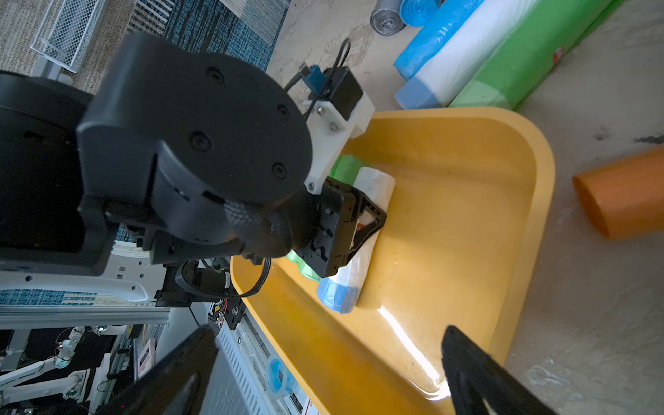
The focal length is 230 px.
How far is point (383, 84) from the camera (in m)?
0.344
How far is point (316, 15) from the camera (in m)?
0.563
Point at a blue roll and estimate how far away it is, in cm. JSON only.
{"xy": [450, 16], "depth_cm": 24.2}
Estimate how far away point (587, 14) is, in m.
0.175
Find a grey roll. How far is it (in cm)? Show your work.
Position in the image: (386, 20)
Endpoints: (370, 18), (400, 18)
Apparent size = 400 − 370 = 30 px
True size ≈ 4.3 cm
Depth = focal length × true size ÷ apparent size = 230 × 4.3 ÷ 30 = 33.0 cm
